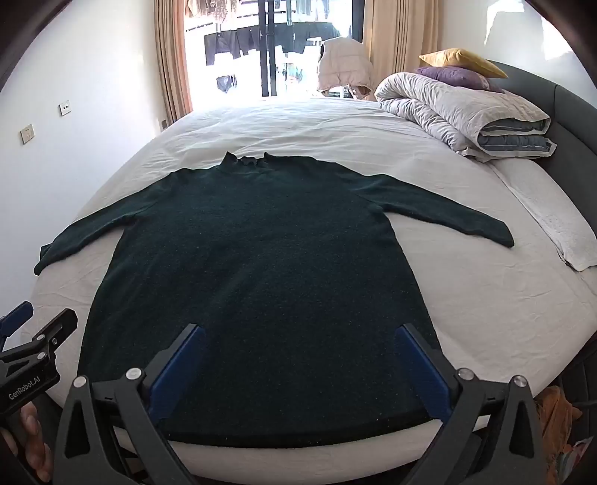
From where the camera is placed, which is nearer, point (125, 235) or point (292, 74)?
point (125, 235)

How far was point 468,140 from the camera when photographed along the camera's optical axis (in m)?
0.620

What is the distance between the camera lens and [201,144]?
63.4cm

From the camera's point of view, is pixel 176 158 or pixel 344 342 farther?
pixel 176 158

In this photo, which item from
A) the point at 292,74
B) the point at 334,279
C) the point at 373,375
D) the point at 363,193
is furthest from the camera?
the point at 292,74

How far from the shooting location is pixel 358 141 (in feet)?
2.113

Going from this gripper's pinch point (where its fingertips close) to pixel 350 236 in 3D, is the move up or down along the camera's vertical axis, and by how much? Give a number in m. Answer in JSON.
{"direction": "up", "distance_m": 0.067}

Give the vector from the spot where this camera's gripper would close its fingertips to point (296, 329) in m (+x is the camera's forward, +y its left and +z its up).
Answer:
(0.100, 0.002, -0.037)

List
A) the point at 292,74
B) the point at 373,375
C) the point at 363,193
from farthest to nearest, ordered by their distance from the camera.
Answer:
the point at 292,74 > the point at 363,193 > the point at 373,375

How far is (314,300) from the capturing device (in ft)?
0.829

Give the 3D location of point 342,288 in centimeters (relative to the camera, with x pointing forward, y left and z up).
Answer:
(26.4, -5.2, -3.5)

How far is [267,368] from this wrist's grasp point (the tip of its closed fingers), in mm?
104

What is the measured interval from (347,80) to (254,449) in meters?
2.312

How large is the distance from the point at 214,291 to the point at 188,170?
14.27 inches

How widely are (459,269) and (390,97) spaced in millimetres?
1300

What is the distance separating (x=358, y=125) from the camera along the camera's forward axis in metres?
0.784

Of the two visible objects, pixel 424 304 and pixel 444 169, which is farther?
pixel 444 169

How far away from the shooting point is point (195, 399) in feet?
0.570

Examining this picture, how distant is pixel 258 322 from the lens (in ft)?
0.769

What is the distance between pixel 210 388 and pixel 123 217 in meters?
0.365

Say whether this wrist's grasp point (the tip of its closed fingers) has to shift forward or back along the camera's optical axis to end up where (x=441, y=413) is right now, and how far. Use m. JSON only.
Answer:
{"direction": "back", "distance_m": 0.075}

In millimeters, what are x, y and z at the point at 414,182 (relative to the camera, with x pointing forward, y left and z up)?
(468, -271, 175)

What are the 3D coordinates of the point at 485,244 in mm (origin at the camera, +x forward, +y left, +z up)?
(328, -355, 25)

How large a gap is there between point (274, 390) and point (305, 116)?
3.331 feet

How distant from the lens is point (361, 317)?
237mm

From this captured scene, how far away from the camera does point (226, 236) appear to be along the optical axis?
1.072 ft

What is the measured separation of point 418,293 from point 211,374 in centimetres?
24.8
